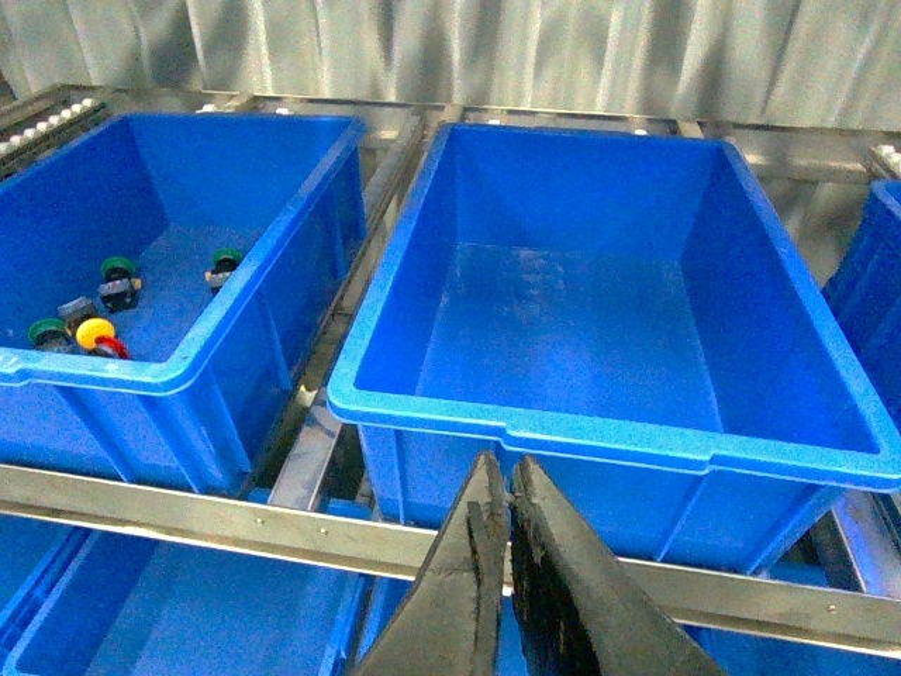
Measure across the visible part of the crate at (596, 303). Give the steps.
Physical size: about 35.7 cm
Opposite edges: (362, 306), (864, 375)
Apparent size = sqrt((864 - 362)^2 + (375 - 306)^2) = 507 px
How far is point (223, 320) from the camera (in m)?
0.41
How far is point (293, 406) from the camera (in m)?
0.56
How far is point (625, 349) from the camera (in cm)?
64.7
